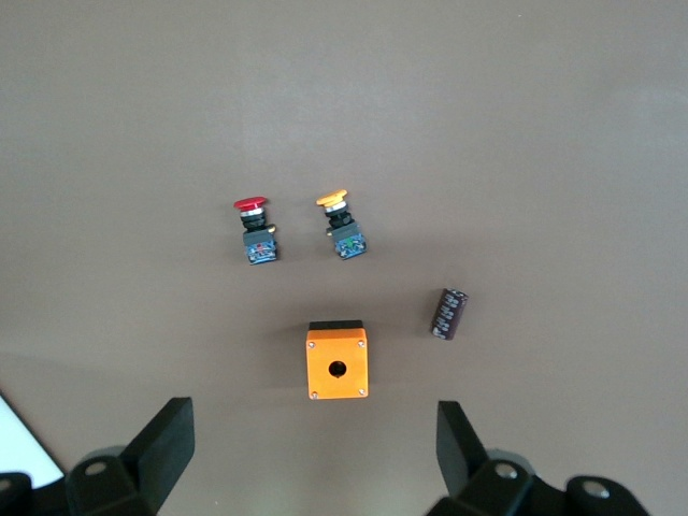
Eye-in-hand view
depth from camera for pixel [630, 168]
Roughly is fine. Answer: 0.52 m
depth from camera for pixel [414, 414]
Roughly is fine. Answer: 0.59 m
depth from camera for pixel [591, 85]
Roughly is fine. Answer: 0.50 m
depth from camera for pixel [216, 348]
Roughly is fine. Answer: 0.56 m
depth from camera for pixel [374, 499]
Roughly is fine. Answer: 0.62 m
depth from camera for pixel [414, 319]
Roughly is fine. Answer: 0.56 m
